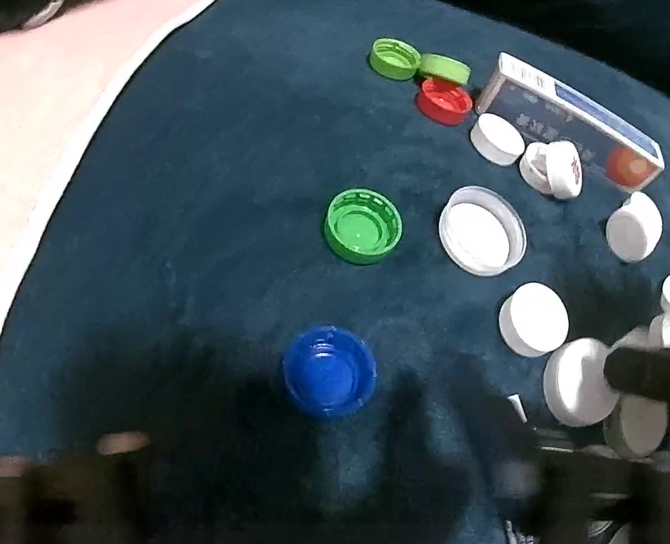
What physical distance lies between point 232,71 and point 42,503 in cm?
20.4

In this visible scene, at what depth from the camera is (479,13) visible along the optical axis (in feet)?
0.955

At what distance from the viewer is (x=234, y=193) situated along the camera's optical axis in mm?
164

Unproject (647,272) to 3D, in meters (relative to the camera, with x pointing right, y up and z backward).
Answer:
(0.190, -0.003, -0.202)

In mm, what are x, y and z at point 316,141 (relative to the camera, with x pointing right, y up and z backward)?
(-9, 60, -185)

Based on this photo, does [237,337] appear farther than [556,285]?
No

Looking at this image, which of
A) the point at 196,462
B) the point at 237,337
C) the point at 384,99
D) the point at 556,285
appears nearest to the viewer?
the point at 196,462

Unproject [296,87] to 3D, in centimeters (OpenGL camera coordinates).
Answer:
(-2.0, 9.5, -20.0)

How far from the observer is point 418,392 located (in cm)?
14.6

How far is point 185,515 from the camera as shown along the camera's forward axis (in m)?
0.111

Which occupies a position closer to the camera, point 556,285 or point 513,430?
point 513,430

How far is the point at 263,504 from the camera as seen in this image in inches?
4.68

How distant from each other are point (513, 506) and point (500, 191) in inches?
6.48

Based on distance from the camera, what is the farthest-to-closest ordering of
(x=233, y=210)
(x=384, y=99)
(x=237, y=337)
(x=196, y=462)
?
(x=384, y=99)
(x=233, y=210)
(x=237, y=337)
(x=196, y=462)

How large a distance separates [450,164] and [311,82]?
0.277 feet

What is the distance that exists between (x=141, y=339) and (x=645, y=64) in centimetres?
48.1

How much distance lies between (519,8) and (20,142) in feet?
1.212

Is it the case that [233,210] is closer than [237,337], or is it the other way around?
[237,337]

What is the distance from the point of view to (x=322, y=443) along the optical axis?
13.1cm

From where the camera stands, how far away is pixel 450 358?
15.4 cm

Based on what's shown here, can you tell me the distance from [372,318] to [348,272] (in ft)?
0.067

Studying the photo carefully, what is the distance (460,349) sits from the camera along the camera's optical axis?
156 mm

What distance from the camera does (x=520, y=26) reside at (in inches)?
11.63
